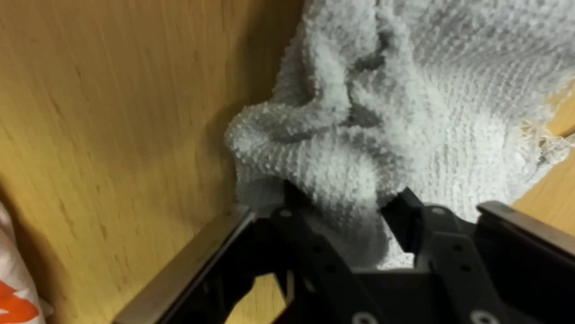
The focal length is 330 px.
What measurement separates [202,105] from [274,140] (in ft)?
0.152

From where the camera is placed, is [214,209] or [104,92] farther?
[214,209]

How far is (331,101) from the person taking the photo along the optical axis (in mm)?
125

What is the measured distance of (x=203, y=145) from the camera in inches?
6.86

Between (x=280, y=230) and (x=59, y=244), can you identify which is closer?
(x=280, y=230)

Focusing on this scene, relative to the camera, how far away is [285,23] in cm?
14.5

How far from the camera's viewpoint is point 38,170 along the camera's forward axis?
0.553ft

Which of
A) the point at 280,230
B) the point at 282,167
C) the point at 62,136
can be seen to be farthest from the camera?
the point at 62,136

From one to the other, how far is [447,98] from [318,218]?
0.076 metres

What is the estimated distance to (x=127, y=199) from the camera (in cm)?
18.7

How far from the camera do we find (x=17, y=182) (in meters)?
0.171

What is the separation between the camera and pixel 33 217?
7.30 inches

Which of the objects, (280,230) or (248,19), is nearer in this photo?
(280,230)

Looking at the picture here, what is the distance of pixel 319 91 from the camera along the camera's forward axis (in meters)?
0.127

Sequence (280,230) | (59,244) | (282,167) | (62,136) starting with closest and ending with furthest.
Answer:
1. (280,230)
2. (282,167)
3. (62,136)
4. (59,244)

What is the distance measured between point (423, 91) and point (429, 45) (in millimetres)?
18

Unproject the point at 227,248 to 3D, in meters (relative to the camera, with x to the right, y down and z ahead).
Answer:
(-0.019, 0.026, 0.102)

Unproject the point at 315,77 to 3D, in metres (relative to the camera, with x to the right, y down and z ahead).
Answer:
(0.010, -0.033, 0.125)

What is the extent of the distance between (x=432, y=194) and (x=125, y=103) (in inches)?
5.90

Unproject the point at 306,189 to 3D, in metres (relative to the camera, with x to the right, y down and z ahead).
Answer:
(0.007, 0.010, 0.131)

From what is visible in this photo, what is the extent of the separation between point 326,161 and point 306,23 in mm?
52

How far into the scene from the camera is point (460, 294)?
0.241 feet

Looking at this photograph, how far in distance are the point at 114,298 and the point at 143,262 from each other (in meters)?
0.045
